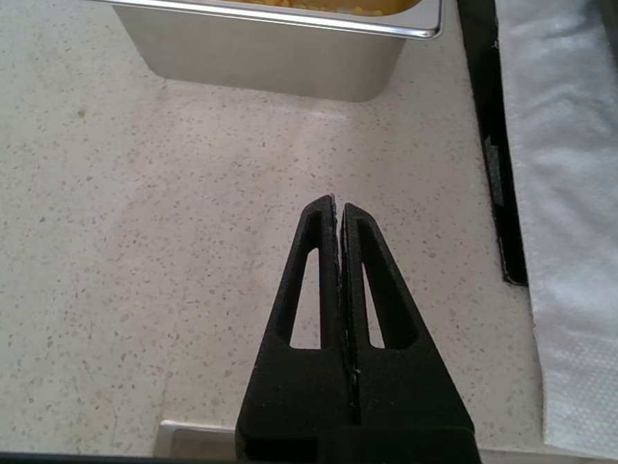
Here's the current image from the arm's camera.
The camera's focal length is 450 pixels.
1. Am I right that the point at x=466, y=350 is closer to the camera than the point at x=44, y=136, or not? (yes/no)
Yes.
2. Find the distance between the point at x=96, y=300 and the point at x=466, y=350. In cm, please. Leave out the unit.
22.2
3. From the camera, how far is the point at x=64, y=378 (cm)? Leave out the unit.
24.8
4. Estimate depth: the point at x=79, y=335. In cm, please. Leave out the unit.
25.8
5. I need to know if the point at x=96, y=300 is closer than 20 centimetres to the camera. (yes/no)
No.
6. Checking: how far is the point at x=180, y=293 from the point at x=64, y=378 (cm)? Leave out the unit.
8.0
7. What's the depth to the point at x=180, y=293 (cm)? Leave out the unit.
27.0
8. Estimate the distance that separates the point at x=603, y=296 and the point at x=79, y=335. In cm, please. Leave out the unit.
31.3
